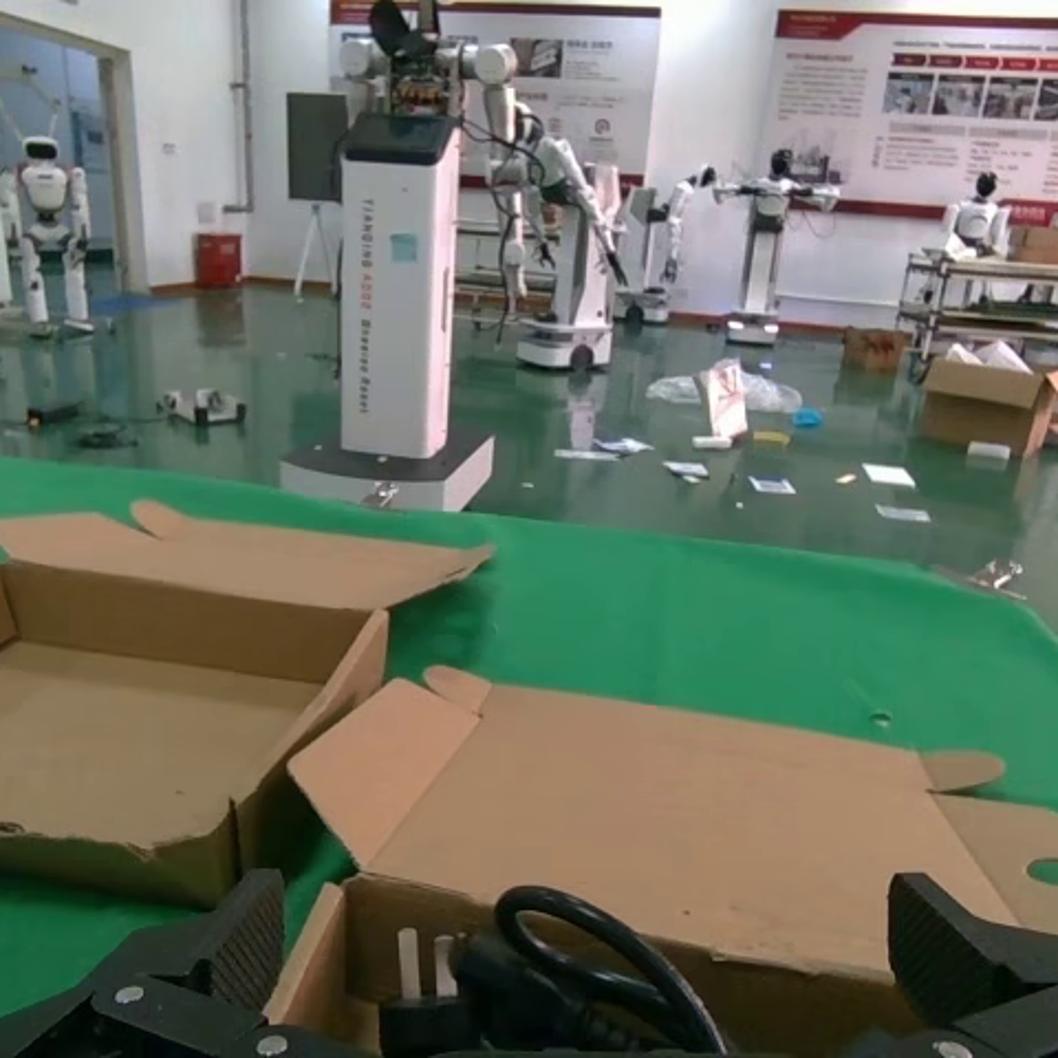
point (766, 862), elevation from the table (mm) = 34
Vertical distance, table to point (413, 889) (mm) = 51
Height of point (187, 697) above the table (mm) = 0
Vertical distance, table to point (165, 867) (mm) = 30
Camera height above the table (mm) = 265
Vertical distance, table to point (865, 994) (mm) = 46
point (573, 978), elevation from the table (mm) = 49
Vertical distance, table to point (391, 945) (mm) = 29
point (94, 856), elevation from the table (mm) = 30
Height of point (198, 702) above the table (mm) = 0
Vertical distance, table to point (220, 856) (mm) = 33
